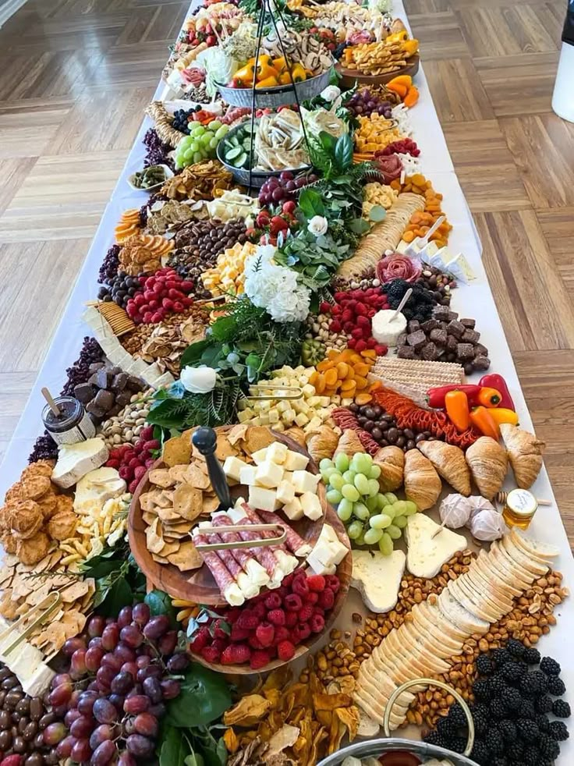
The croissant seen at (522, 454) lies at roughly 4ft from the camera.
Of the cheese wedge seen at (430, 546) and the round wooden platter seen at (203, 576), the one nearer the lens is the round wooden platter.
